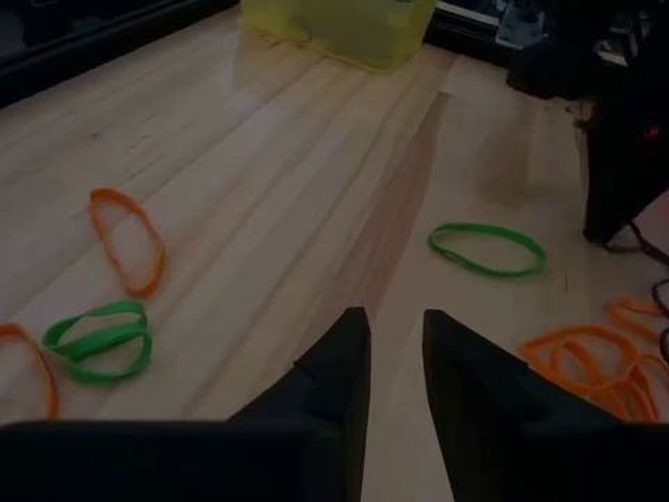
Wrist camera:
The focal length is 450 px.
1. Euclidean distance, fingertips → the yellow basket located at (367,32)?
0.373 metres.
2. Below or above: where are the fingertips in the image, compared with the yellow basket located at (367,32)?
Below.
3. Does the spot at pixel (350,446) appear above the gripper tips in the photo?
No.
